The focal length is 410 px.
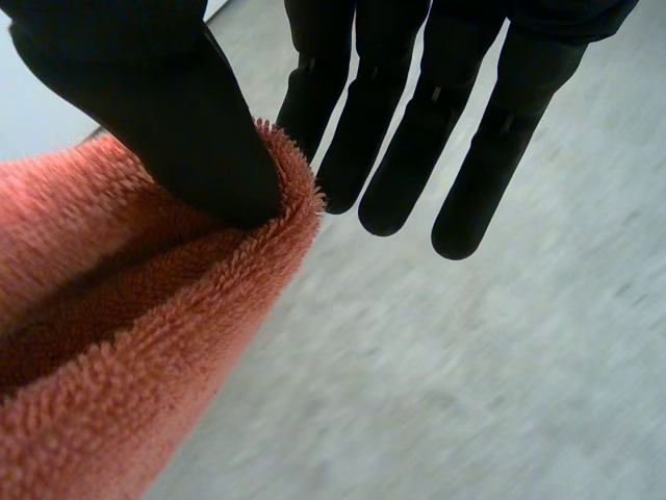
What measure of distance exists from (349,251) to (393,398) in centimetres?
24.1

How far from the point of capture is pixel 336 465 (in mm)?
550

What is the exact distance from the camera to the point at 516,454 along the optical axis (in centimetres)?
52.7

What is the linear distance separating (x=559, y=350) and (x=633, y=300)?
0.446 ft

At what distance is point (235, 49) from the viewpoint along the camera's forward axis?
0.966 meters

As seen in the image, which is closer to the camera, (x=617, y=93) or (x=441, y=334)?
(x=441, y=334)

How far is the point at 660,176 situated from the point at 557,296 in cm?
28.5

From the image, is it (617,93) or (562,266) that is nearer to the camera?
(562,266)

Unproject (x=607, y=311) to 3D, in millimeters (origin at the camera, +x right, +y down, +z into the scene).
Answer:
(402, 94, 588)

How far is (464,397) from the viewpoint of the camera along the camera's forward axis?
0.566 metres

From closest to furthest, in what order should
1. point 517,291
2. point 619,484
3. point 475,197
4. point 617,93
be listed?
point 475,197, point 619,484, point 517,291, point 617,93

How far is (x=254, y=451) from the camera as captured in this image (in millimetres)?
572

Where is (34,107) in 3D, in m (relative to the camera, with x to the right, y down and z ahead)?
(-0.498, -0.234, 0.685)

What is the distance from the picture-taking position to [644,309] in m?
0.582

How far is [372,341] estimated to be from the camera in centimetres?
61.9

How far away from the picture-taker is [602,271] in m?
0.614

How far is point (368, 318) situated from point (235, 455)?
273 millimetres

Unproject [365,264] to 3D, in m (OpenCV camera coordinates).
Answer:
(0.059, 0.029, 0.675)

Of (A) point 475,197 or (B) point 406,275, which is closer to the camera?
(A) point 475,197

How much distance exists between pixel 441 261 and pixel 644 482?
14.58 inches

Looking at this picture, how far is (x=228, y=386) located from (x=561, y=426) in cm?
46.6

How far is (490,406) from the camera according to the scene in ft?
1.824

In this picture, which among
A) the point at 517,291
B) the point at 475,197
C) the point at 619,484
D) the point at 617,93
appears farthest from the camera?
the point at 617,93
